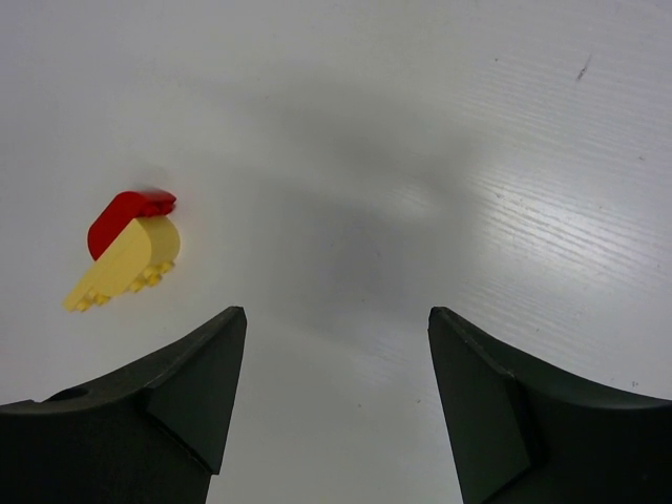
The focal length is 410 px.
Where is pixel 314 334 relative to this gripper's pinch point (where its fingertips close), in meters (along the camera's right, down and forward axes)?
(-0.017, 0.032, 0.136)

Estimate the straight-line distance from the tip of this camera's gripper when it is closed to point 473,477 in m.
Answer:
0.067

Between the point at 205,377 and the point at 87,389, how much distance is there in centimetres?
3.1

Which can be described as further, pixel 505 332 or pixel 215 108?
pixel 215 108

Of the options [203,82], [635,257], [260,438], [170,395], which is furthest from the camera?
[260,438]

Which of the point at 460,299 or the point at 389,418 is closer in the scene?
the point at 460,299

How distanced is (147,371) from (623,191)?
248 mm

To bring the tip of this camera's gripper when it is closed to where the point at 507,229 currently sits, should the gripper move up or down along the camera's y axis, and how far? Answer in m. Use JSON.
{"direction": "up", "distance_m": 0.038}

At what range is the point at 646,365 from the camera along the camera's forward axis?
23.8 centimetres

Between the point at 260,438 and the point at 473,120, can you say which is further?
the point at 260,438

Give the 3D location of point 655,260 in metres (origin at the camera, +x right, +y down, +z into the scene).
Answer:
(0.174, 0.002, 0.228)

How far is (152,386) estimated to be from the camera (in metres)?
0.078

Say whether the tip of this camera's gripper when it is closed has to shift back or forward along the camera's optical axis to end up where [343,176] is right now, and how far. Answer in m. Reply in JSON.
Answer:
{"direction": "forward", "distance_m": 0.113}

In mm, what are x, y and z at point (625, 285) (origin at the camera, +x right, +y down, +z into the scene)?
(161, 16, 233)

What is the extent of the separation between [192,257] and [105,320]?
0.100m

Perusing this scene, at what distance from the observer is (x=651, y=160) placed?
0.220 m

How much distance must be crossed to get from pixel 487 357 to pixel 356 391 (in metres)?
0.204

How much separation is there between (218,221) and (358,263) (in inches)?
4.04

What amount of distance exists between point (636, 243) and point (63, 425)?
268mm

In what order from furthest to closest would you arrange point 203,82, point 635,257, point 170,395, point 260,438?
point 260,438 → point 203,82 → point 635,257 → point 170,395

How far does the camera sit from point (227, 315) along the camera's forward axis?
0.432 ft

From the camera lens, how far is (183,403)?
0.090 metres

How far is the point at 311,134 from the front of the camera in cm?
26.2

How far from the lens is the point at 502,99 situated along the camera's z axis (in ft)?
0.762

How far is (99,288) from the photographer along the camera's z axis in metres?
0.287

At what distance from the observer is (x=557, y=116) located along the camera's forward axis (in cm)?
22.7

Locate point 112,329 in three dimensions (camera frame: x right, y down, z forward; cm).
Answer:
(-18.4, 5.7, 32.7)
